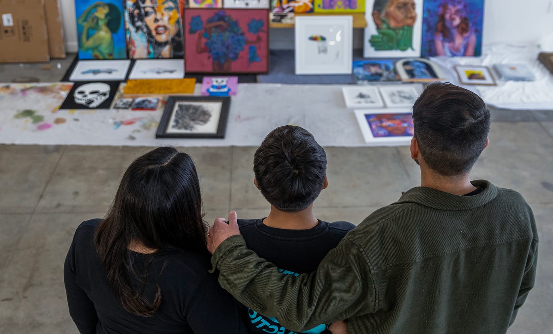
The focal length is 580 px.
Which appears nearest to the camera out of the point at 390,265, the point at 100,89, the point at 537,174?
the point at 390,265

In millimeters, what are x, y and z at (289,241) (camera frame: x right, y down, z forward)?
(32, 186, 1463)

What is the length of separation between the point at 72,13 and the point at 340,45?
8.28 feet

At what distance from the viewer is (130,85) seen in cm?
501

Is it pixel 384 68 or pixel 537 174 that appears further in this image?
pixel 384 68

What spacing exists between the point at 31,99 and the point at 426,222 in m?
4.27

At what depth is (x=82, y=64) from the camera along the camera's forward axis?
17.8 feet

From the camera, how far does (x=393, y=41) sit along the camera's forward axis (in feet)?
18.4

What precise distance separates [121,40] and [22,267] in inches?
119

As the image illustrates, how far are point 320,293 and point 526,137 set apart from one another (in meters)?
3.53

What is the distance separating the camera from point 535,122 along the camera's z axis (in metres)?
4.55

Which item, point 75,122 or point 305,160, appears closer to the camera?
point 305,160

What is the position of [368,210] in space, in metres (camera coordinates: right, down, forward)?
(0.56, 0.26, 3.51)

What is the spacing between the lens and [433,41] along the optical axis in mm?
5611

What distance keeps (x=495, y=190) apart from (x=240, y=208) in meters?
2.29

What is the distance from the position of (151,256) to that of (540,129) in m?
3.88

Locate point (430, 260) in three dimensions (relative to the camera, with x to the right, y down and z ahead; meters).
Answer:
(0.35, 0.21, 1.30)

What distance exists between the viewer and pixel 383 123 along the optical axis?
448 centimetres

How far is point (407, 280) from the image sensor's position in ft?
4.27

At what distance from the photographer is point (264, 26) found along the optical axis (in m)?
5.28

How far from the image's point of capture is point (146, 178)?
1387mm

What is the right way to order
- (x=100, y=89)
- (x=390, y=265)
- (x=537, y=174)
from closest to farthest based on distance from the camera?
(x=390, y=265) < (x=537, y=174) < (x=100, y=89)

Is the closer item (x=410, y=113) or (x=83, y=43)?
(x=410, y=113)
